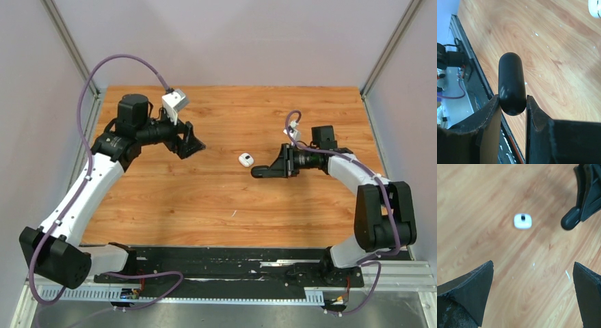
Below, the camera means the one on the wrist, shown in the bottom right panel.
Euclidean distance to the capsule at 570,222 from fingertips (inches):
9.0
